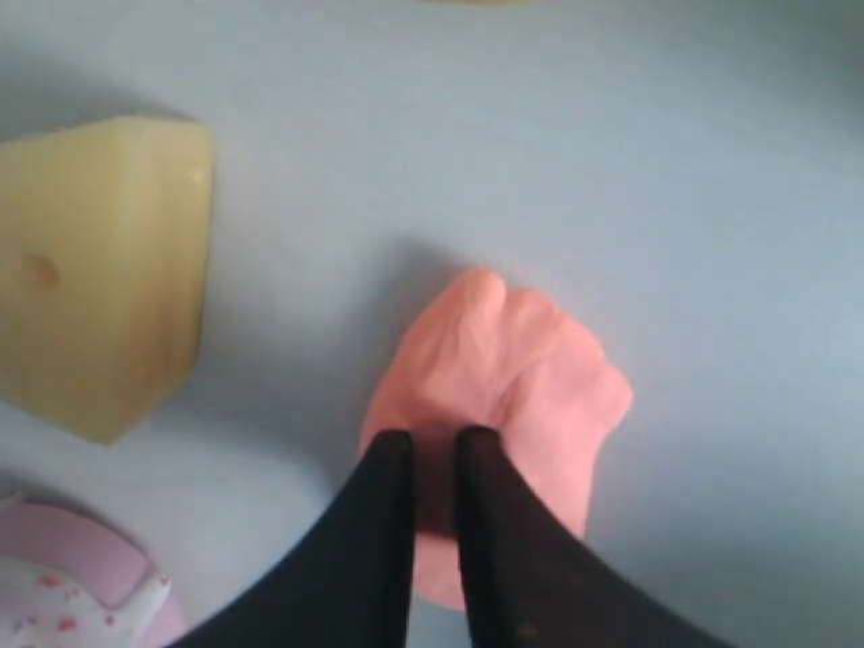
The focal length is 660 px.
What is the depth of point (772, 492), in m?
0.138
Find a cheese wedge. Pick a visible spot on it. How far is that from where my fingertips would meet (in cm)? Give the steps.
Where the fingertips would meet: pixel (439, 483), depth ≈ 12.0 cm
Cheese wedge: pixel (105, 201), depth ≈ 10.5 cm
Forward = object depth − fingertip depth = 10.5 − 12.0 = -1.5 cm
Right of the fingertips ≈ -5.2 cm
Down from the fingertips ≈ -4.9 cm
Distance = √(forward² + right² + down²) = √((-1.5)² + (-5.2)² + (-4.9)²) = 7.3 cm
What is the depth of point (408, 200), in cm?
13.0
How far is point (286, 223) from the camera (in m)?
0.134
